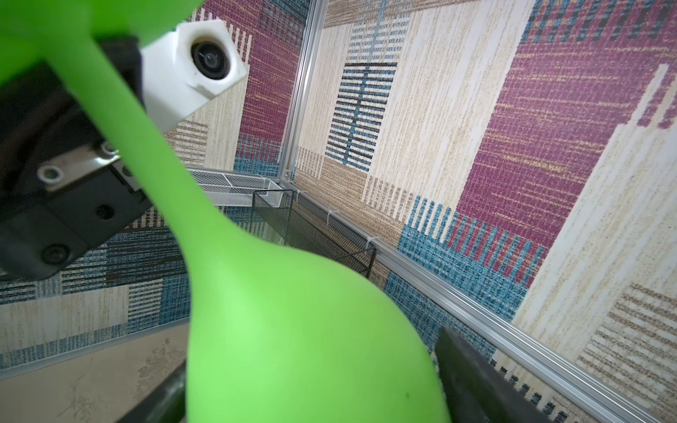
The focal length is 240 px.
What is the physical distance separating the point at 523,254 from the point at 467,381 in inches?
14.33

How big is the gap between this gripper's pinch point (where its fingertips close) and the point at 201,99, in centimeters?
15.0

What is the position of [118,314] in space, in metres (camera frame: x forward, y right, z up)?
(0.603, -0.548, -0.252)

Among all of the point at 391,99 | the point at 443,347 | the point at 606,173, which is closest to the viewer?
the point at 443,347

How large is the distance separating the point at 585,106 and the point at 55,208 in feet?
1.599

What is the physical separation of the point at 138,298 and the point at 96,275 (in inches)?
4.41

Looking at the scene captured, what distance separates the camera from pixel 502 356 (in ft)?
1.238

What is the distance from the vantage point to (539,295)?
34.0 cm

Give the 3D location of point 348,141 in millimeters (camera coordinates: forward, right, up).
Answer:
(584, 34, 155)

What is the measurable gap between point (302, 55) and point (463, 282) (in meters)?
0.662

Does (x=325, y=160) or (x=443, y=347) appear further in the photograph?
(x=325, y=160)

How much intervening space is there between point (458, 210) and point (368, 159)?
22.0 centimetres

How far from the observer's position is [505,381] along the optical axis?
0.068 meters

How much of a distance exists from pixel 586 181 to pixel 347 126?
43.4cm

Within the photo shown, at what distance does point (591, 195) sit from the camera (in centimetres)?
29.8

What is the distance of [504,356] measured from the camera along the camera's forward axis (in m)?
0.376

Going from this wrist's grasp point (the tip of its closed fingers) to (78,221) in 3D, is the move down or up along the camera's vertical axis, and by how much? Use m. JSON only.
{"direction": "up", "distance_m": 0.045}

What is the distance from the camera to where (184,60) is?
137mm

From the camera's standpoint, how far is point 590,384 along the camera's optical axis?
0.276 metres

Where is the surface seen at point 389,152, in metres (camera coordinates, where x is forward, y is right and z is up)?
(0.503, 0.115, 0.112)

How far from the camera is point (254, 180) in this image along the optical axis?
27.29 inches

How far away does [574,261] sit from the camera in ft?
1.024

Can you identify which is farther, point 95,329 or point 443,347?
point 95,329

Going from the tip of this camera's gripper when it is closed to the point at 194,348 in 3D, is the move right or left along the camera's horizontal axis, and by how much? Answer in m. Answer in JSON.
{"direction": "left", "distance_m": 0.031}

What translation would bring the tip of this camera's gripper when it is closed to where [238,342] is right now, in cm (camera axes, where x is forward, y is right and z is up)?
(-4.4, -1.9, 2.4)

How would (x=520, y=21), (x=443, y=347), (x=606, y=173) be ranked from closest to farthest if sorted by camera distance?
(x=443, y=347) < (x=606, y=173) < (x=520, y=21)
